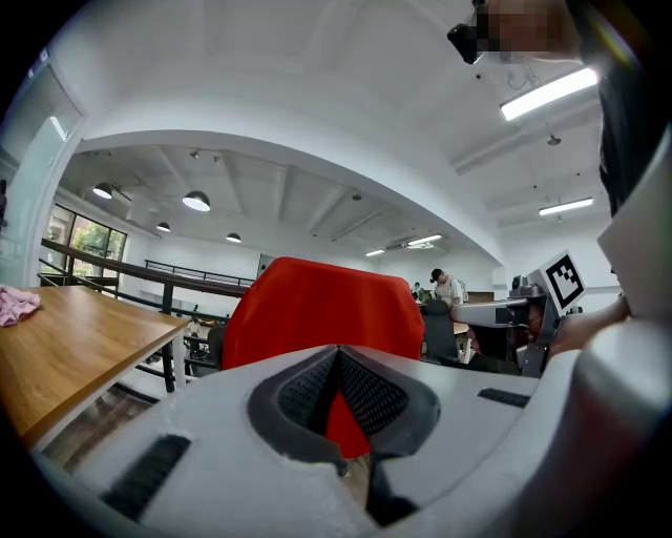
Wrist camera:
Report the depth value at the spot at x=473, y=219. I need it in m. Format: JSON
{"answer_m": 2.52}
Which has the larger depth value, the spot at x=237, y=168 or the spot at x=370, y=324? Format: JSON
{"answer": "spot at x=237, y=168"}
Need the farther of the spot at x=295, y=342 and the spot at x=431, y=252 from the camera. Format: JSON
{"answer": "spot at x=431, y=252"}
closer one? the spot at x=291, y=337 / the spot at x=196, y=194
Format: JSON
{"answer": "spot at x=291, y=337"}
Give the 3D distance separating the spot at x=431, y=252 and the spot at x=473, y=219. I need it in m. Format: JSON
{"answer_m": 3.27}
